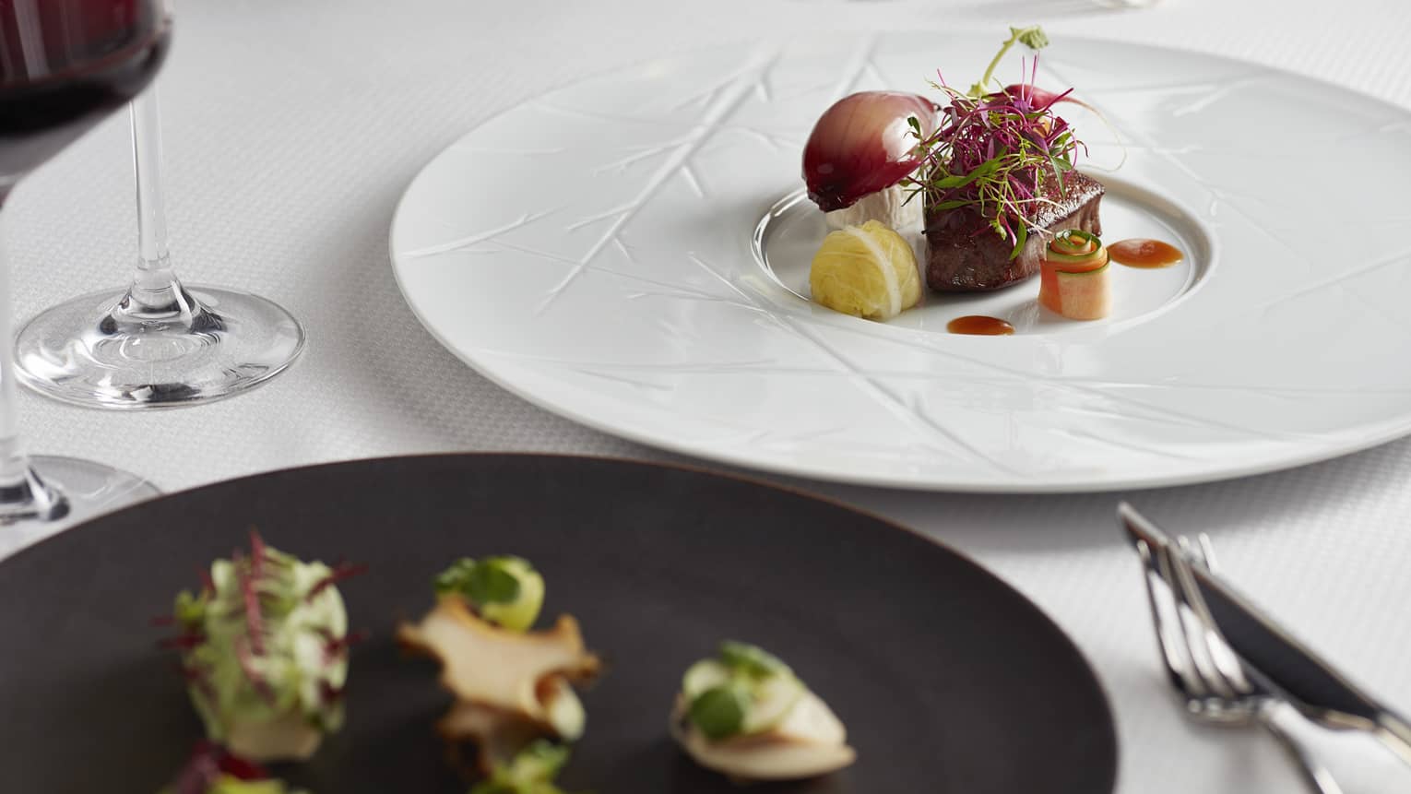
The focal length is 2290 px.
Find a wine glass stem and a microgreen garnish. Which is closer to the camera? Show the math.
Wine glass stem: pixel (153, 231), depth ≈ 61.4 cm
Microgreen garnish: pixel (996, 147), depth ≈ 70.8 cm
Comparison: 61.4 < 70.8
Closer to the camera: wine glass stem
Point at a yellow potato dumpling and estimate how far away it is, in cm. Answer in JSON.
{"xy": [865, 272], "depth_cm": 64.6}
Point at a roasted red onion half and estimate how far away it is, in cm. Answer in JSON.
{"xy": [864, 146], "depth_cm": 69.9}
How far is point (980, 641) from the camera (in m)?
0.475
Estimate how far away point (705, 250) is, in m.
0.669
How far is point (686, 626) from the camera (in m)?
0.485
